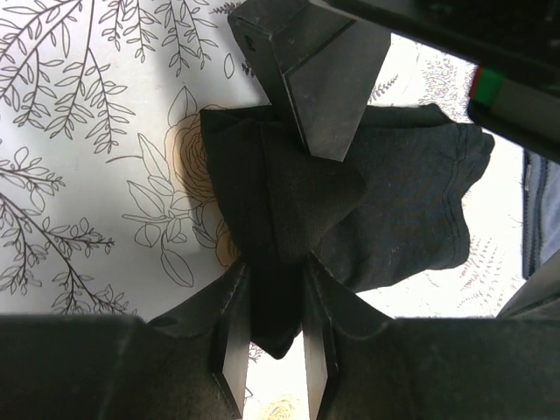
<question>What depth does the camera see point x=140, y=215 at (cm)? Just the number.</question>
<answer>12.7</answer>
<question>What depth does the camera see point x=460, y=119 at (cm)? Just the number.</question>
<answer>23.8</answer>
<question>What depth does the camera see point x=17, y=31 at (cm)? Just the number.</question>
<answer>9.9</answer>
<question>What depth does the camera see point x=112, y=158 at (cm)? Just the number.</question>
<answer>11.9</answer>
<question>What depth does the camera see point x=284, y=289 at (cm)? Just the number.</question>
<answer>12.1</answer>
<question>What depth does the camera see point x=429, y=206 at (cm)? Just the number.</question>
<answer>20.6</answer>
